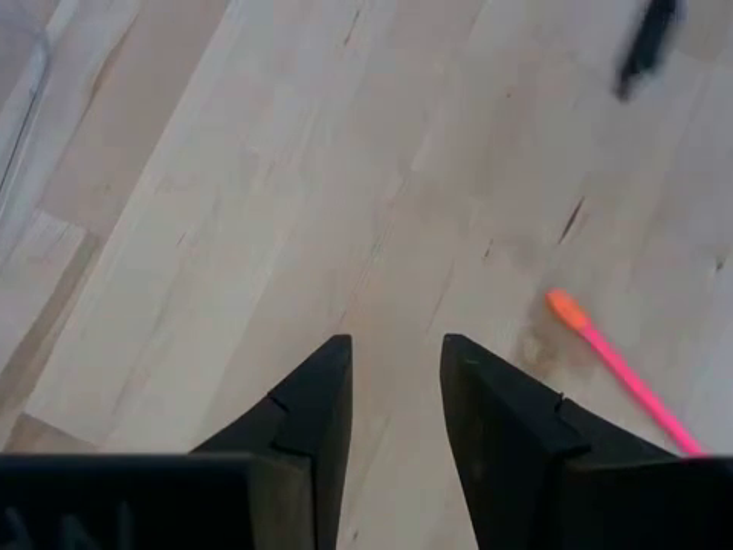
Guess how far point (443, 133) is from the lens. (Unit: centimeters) 29.6 cm
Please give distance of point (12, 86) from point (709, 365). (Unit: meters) 0.442 m
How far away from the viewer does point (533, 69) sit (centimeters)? 30.3 cm
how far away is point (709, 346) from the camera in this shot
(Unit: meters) 0.287 m
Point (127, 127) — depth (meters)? 0.290 m
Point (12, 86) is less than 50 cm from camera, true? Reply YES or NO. YES
